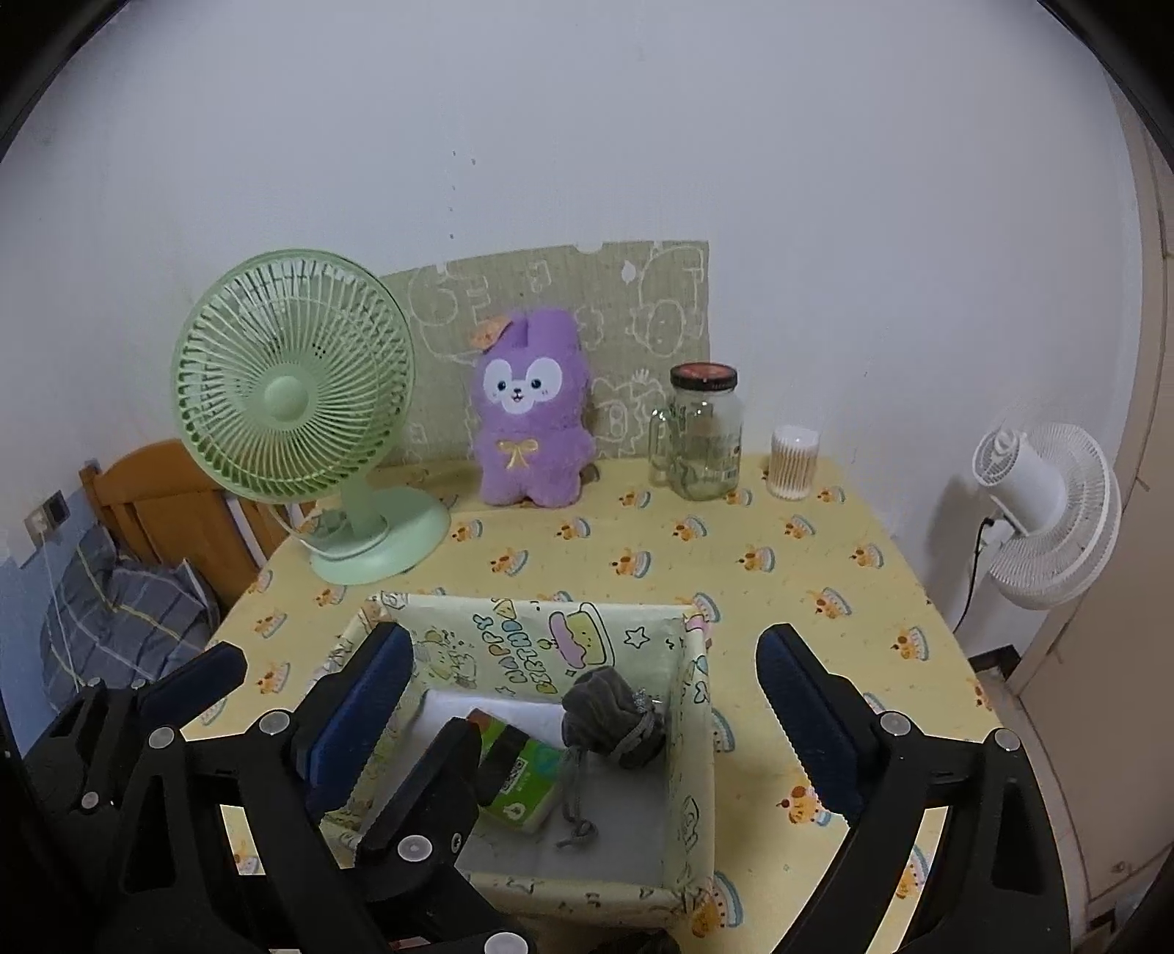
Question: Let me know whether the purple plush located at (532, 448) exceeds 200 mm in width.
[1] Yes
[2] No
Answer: [2]

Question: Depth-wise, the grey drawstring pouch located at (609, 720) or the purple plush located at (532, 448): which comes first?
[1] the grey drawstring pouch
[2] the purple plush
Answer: [1]

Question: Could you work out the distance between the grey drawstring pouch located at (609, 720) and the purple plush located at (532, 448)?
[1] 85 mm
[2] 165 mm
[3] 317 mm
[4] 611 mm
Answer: [3]

